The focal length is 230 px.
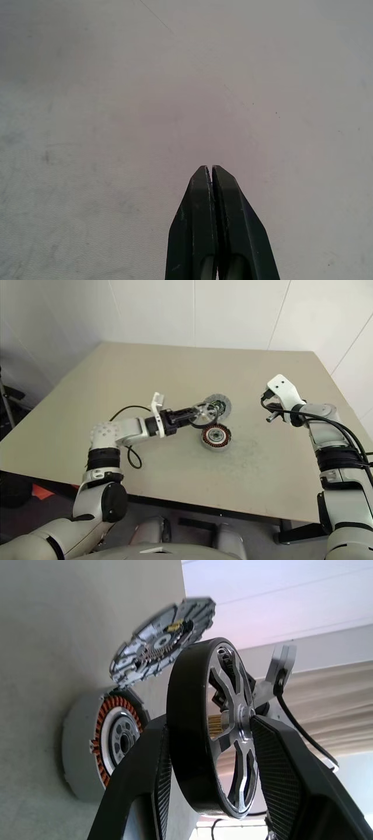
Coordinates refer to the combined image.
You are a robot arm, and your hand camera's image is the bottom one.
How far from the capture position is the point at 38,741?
0.450ft

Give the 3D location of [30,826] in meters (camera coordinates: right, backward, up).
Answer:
(-0.085, -0.125, -0.068)

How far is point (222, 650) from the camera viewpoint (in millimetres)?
126

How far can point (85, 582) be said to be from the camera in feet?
0.677

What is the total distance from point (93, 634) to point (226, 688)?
149 millimetres

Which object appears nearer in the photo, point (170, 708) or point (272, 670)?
point (170, 708)

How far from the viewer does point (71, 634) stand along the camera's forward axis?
0.179 m

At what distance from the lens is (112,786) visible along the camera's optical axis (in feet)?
0.206

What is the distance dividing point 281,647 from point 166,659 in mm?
161

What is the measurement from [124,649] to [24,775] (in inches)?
3.58

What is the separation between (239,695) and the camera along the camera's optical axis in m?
0.126

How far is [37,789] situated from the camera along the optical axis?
0.132m

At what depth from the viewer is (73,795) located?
0.518ft

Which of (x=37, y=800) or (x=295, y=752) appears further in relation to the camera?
(x=37, y=800)

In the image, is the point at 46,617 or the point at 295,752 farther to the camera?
the point at 46,617

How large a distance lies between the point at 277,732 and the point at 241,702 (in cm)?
4.9

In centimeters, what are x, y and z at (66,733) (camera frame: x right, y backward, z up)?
(-8.0, -15.2, -2.1)
